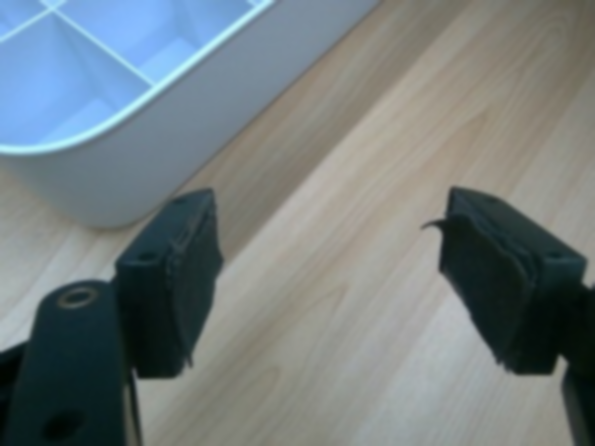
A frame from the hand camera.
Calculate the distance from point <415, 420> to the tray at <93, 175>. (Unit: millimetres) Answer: About 164 millimeters
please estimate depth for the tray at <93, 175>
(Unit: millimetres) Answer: About 140 millimeters
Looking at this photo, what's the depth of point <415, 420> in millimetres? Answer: About 175 millimeters
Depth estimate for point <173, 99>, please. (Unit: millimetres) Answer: About 143 millimeters
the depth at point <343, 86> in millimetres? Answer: About 241 millimeters
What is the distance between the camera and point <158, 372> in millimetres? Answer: About 79 millimeters
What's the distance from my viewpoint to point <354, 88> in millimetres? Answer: About 241 millimeters
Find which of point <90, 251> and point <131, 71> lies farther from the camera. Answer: Point <90, 251>
